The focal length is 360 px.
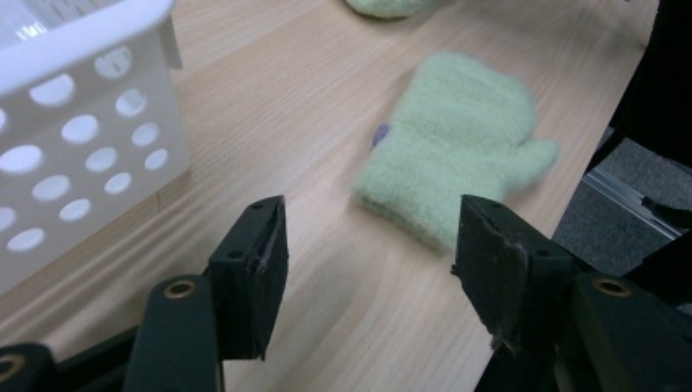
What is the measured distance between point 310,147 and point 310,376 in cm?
10.0

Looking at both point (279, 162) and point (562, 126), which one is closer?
point (279, 162)

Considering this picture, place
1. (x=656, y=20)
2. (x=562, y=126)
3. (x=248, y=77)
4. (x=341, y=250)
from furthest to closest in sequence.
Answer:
(x=656, y=20) → (x=562, y=126) → (x=248, y=77) → (x=341, y=250)

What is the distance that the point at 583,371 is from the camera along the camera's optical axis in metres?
0.061

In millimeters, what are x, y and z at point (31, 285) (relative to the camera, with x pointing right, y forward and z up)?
(-109, 121, -31)

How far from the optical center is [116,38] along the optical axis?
7.5 centimetres

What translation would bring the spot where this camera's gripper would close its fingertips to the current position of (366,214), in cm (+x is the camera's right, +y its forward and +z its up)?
(0.0, 4.7, -0.1)

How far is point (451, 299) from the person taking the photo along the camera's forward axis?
14.8 centimetres

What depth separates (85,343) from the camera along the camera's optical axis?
0.116 meters

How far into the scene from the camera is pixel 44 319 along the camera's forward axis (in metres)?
0.118

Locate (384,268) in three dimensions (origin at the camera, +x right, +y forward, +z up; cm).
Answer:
(1.6, 14.9, -3.0)

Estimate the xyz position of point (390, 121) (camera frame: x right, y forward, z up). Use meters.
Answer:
(0.023, 0.181, 0.038)

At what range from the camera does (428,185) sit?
15.6 centimetres

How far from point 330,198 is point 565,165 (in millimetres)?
138

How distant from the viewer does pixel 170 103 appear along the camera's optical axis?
0.116 meters

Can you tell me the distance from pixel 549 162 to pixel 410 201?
0.084 m

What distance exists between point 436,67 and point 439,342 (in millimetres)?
140

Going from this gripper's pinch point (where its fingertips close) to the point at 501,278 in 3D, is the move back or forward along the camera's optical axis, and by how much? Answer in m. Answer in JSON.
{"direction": "back", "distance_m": 0.036}

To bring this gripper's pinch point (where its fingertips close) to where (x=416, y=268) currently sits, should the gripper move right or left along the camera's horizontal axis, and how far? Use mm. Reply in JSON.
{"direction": "right", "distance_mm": 21}

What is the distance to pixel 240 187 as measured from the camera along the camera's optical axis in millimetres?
155

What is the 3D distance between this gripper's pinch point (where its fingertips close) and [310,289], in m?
0.046

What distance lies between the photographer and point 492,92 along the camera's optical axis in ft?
0.634

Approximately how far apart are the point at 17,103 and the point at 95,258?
0.070m

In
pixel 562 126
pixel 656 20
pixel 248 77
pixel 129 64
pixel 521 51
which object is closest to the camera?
pixel 129 64

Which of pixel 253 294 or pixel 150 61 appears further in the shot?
pixel 150 61

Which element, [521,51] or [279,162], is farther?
[521,51]
